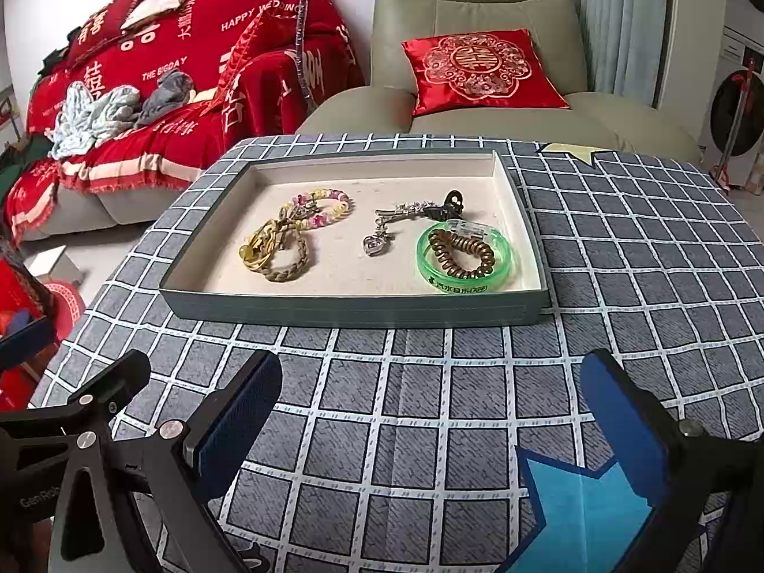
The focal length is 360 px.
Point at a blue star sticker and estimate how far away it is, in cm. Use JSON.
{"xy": [591, 515], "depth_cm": 13.6}
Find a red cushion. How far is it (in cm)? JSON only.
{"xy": [466, 70], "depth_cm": 87.0}
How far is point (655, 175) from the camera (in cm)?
41.1
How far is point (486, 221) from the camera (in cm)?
32.7
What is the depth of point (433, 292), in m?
0.26
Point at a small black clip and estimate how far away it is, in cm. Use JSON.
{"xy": [453, 208], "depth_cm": 31.4}
